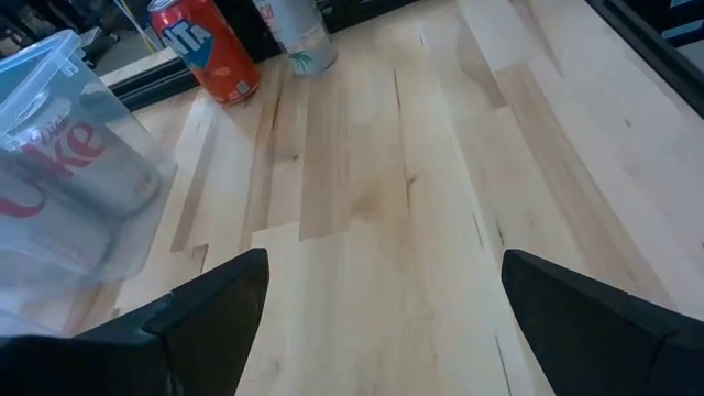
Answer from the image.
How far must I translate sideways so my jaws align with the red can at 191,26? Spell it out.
Left seventeen centimetres.
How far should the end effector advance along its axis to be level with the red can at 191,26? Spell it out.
Thirty centimetres.
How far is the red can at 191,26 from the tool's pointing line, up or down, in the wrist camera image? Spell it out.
Up ten centimetres.
